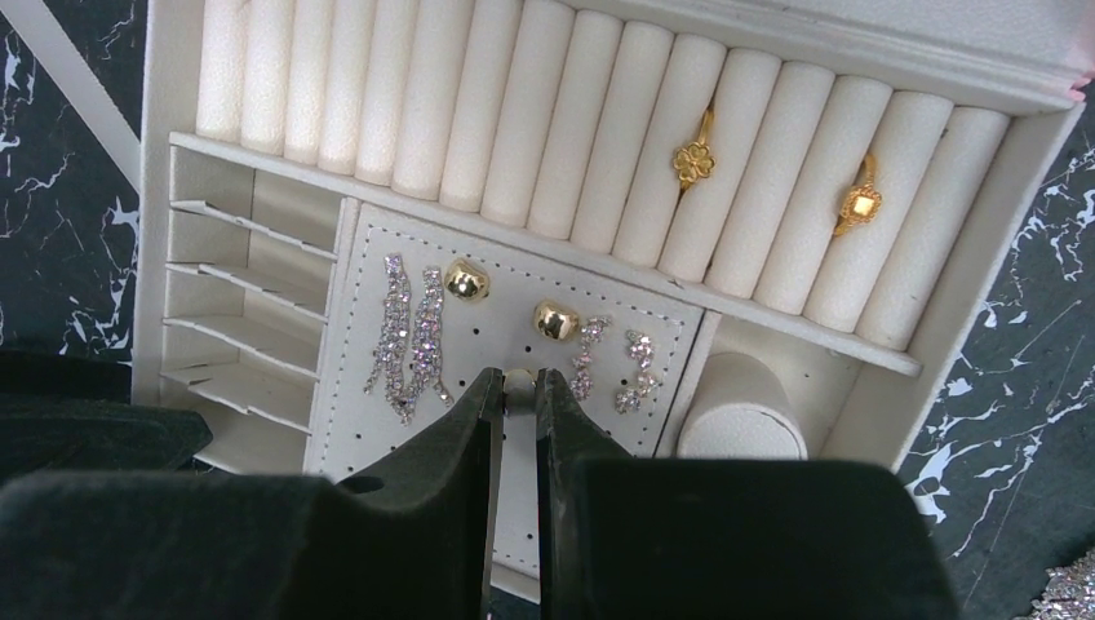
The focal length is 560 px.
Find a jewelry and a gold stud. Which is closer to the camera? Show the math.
Jewelry: at (860, 206), depth: about 13.3 cm
Gold stud: at (465, 280), depth: about 15.7 cm
Compare the depths: 13.3 < 15.7
Closer: jewelry
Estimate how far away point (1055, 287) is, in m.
0.189
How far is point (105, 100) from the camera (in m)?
0.149
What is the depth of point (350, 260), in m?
0.165
